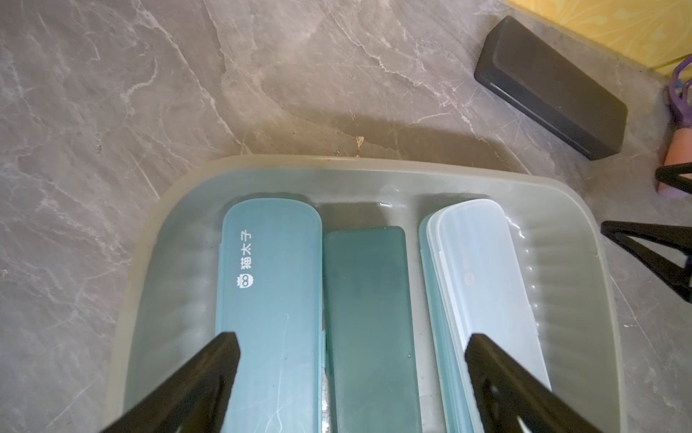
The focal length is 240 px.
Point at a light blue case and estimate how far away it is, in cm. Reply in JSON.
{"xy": [270, 287], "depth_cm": 17.7}
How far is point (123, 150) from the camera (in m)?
0.186
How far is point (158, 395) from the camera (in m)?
0.065
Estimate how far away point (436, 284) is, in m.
0.214
